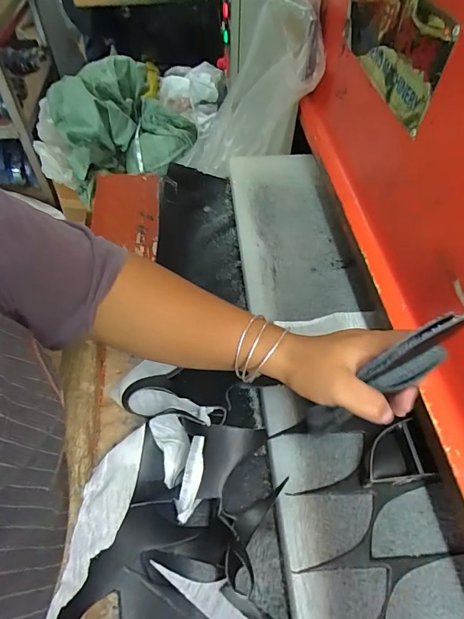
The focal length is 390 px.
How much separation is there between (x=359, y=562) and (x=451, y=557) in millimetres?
88

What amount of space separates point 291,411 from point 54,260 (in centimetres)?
30.6

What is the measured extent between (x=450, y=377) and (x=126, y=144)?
1203 millimetres

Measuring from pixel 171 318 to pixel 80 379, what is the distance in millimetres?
146

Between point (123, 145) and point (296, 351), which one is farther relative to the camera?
point (123, 145)

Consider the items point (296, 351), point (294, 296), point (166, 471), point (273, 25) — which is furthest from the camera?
point (273, 25)

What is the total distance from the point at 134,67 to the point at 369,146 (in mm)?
1015

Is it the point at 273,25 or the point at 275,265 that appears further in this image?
the point at 273,25

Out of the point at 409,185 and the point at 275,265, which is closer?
the point at 409,185

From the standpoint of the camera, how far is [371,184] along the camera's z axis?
21.07 inches

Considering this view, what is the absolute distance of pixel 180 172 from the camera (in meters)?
0.698

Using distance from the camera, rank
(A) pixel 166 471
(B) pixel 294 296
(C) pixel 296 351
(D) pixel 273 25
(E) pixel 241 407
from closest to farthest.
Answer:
(C) pixel 296 351, (A) pixel 166 471, (E) pixel 241 407, (B) pixel 294 296, (D) pixel 273 25

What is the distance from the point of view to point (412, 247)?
440 millimetres

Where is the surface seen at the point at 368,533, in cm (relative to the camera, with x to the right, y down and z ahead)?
(13.4, 22.0, 38.4)

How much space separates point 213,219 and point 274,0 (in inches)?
15.75

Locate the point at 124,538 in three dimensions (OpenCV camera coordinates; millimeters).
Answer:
(-105, 223, 382)

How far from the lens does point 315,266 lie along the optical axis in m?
0.584

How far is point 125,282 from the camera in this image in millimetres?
376

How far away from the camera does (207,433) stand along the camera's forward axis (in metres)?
0.411

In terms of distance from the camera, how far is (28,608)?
0.751ft

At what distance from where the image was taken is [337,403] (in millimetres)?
308

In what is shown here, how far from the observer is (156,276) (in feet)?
1.259

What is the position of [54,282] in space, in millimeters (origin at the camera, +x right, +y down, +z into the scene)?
(-145, -22, 320)
